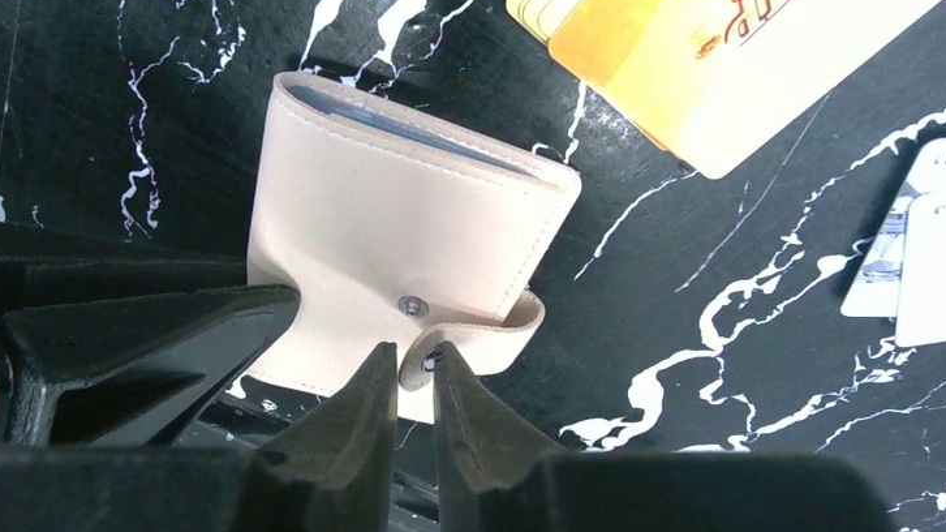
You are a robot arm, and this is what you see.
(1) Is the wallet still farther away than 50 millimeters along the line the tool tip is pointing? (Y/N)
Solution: N
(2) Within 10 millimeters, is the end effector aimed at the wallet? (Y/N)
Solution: N
